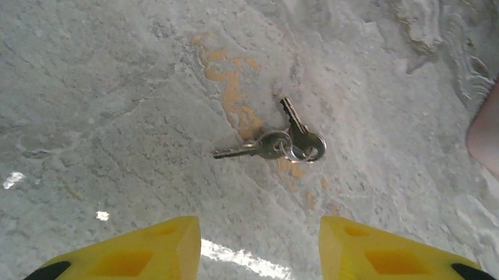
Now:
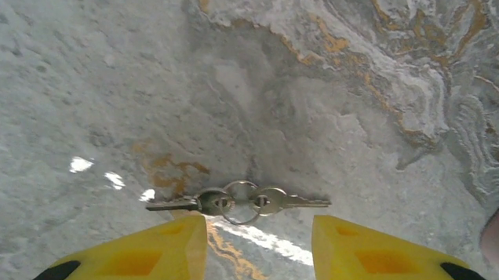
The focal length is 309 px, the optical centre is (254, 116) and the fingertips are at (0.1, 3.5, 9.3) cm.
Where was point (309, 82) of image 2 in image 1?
out of view
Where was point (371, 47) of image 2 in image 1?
out of view
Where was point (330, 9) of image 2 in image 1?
out of view
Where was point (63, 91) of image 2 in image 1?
out of view
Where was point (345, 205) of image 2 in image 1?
[368, 104]
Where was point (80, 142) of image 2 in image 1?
[143, 32]
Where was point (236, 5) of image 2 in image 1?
out of view
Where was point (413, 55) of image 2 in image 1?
out of view
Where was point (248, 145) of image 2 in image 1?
[293, 44]
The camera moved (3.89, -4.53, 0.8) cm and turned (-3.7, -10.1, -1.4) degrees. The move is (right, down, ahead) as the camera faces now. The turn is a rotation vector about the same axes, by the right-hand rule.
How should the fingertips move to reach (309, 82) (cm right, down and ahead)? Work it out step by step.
In image 1: out of view, so can't triangulate
Depth by eye ≈ 10.4 cm
Right of the camera = (x - centre x) * depth / focal length = (309 - 254) * 10.4 / 309 = 1.9 cm
Down from the camera = (y - centre y) * depth / focal length = (82 - 116) * 10.4 / 309 = -1.1 cm
From the fingertips = (right, down, depth) - fingertips = (1.9, -1.1, 10.4) - (0.1, 3.5, 9.3) = (1.8, -4.6, 1.1) cm
Would closing now pinch that exact spot? no
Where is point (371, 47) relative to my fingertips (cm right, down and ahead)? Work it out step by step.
In image 1: out of view, so can't triangulate
Depth by eye ≈ 10.3 cm
Right of the camera = (x - centre x) * depth / focal length = (371 - 254) * 10.3 / 309 = 3.9 cm
Down from the camera = (y - centre y) * depth / focal length = (47 - 116) * 10.3 / 309 = -2.3 cm
From the fingertips = (right, down, depth) - fingertips = (3.9, -2.3, 10.3) - (0.1, 3.5, 9.3) = (3.8, -5.8, 1.0) cm
Would closing now pinch that exact spot? no
